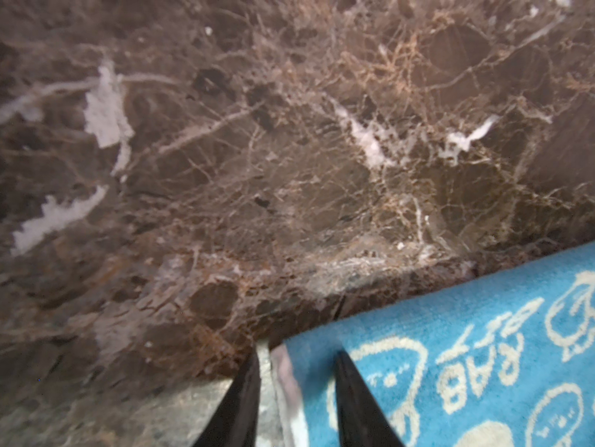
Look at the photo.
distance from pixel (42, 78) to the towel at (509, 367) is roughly 21.0 centimetres
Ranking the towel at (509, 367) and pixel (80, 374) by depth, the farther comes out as the towel at (509, 367).
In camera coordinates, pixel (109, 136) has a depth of 7.3 centimetres.
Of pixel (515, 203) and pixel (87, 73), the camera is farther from pixel (515, 203).
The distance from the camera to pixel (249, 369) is 8.2 centimetres.
